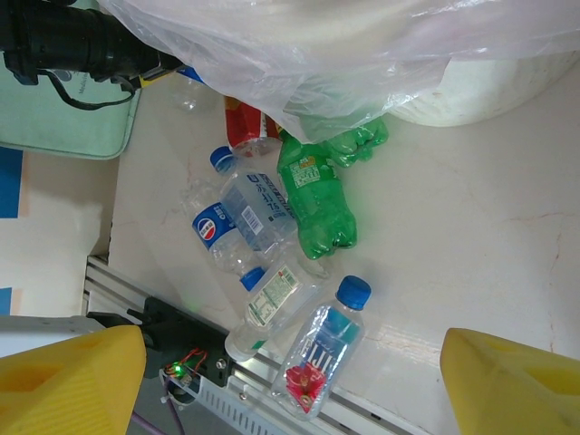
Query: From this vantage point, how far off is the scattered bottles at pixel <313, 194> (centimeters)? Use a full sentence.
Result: From the lens, the scattered bottles at pixel <313, 194> are about 35.3 centimetres away.
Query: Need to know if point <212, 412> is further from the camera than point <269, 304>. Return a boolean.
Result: True
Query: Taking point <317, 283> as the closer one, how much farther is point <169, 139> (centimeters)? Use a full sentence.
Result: The offset in depth of point <169, 139> relative to point <317, 283> is 20.6 centimetres.
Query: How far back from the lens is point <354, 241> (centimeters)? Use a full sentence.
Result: The photo places point <354, 241> at a depth of 35.3 centimetres.
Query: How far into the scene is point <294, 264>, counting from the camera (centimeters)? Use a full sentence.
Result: In camera coordinates, point <294, 264> has a depth of 36.1 centimetres.
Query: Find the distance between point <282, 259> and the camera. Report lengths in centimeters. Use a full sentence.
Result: Looking through the camera, point <282, 259> is about 37.5 centimetres away.
